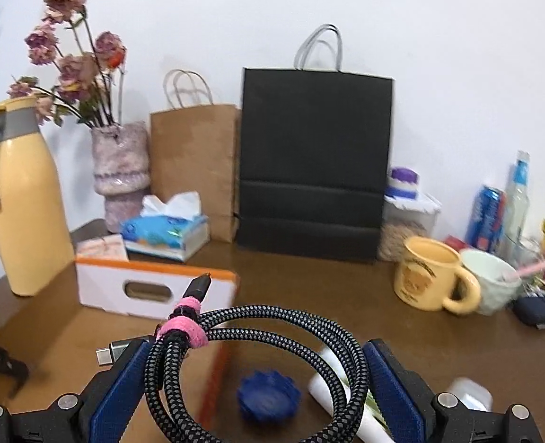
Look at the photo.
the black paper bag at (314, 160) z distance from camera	46.9 cm
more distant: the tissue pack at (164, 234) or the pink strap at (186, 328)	the tissue pack
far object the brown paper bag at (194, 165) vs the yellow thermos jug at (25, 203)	the brown paper bag
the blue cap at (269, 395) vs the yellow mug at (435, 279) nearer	the blue cap
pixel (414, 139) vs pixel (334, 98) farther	pixel (414, 139)
